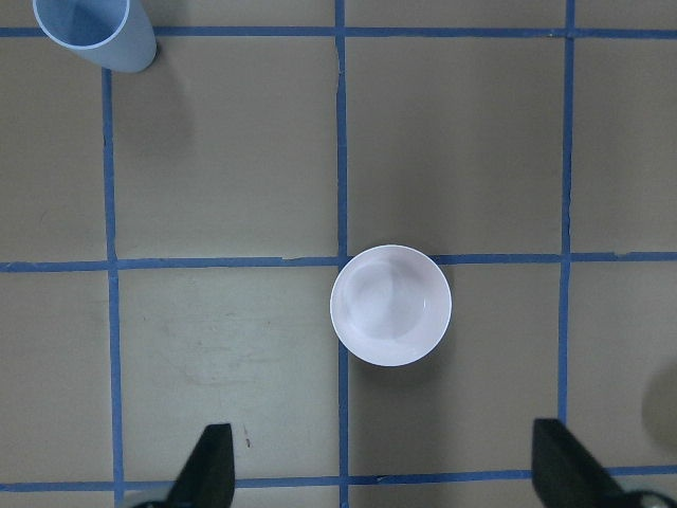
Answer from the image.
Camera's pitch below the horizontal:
87°
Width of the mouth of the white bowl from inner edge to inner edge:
0.11 m
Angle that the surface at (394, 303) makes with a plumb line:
88°
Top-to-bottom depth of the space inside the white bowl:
0.04 m
